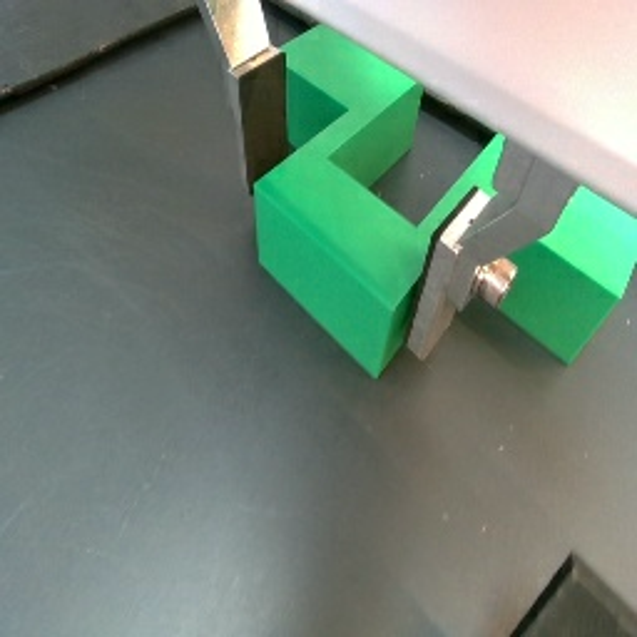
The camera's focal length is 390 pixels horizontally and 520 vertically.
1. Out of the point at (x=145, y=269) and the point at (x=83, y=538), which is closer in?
point at (x=83, y=538)
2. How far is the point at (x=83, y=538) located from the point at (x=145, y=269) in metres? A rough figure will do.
0.08
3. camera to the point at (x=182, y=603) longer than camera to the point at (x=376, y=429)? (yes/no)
No.
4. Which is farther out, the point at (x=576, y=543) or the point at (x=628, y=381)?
point at (x=628, y=381)
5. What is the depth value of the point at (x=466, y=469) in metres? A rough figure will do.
0.12
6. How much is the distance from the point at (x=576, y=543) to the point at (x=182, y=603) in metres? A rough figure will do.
0.11
